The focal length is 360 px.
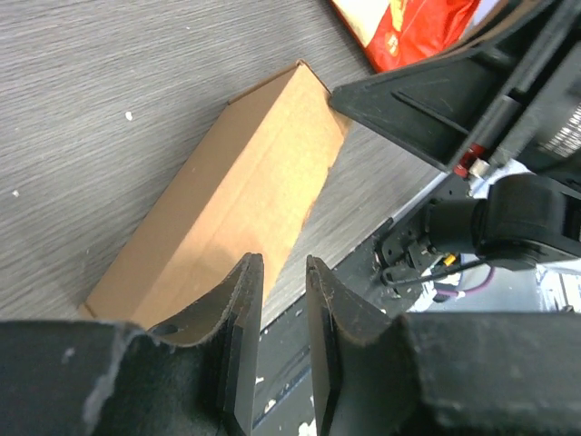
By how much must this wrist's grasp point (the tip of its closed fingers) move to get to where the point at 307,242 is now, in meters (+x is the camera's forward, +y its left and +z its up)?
(0.176, -0.018, -0.003)

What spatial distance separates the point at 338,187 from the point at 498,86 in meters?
0.179

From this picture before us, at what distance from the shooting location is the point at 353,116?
21.2cm

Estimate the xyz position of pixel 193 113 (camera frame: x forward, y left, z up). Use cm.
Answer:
(26.1, 7.2, 7.8)

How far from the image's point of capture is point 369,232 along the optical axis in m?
0.374

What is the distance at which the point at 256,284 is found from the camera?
0.365 feet

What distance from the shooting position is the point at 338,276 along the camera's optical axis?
13.70 inches

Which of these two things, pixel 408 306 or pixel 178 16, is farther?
pixel 408 306

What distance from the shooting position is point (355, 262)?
36.1cm

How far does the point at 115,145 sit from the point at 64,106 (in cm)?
3.5

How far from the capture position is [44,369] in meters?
0.031

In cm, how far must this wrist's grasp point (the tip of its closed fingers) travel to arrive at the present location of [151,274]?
6.4

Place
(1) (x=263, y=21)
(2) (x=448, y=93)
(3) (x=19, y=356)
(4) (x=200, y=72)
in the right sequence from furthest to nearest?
(1) (x=263, y=21)
(4) (x=200, y=72)
(2) (x=448, y=93)
(3) (x=19, y=356)

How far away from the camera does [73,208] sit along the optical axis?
0.216 meters

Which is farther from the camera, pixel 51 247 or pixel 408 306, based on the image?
pixel 408 306

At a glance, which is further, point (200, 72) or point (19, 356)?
point (200, 72)

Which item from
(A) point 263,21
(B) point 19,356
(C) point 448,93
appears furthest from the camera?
(A) point 263,21

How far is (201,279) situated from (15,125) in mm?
143

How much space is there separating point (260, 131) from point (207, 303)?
0.116 m

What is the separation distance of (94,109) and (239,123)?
0.093 m

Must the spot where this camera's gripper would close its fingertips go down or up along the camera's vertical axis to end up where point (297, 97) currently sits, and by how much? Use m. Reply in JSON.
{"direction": "up", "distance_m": 0.087}

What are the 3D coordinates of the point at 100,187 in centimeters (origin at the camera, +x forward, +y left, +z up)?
(22.5, 12.1, 2.1)

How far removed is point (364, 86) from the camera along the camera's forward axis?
0.667 ft

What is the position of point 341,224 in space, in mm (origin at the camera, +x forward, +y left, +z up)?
(351, -49, -5)

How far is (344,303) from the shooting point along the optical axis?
0.092 metres

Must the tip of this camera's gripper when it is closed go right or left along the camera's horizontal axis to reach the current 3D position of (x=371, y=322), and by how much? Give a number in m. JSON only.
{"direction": "right", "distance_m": 0.021}

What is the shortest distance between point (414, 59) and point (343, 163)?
16.0 cm
